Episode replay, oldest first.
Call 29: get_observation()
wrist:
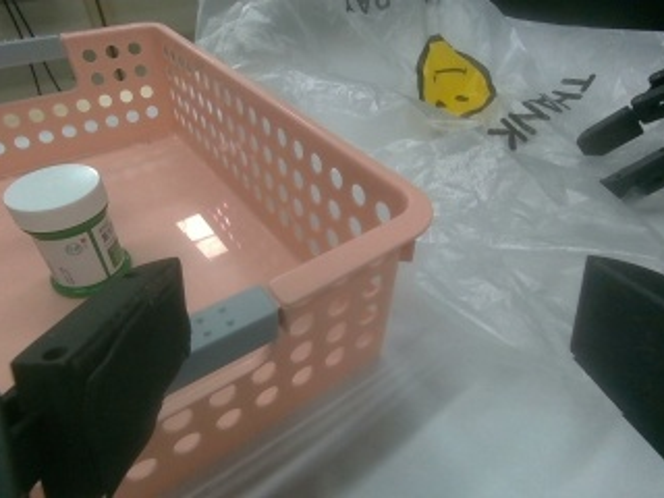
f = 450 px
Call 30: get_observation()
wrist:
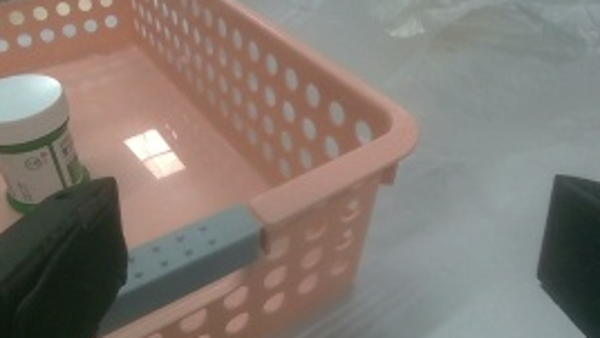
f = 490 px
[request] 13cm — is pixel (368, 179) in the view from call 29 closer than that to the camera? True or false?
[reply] False.
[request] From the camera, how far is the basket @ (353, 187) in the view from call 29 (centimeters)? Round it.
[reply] ~18cm.
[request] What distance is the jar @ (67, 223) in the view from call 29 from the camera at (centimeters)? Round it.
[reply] ~20cm.
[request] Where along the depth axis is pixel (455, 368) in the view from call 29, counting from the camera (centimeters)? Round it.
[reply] ~20cm.
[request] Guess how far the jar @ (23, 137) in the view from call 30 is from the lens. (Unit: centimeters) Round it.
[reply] ~20cm.
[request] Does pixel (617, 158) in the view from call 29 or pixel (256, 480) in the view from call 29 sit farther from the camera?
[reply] Pixel (617, 158) in the view from call 29.
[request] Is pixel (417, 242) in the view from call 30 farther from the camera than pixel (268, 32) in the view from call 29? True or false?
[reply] False.
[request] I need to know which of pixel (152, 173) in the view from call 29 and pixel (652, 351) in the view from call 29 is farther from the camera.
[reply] Pixel (152, 173) in the view from call 29.
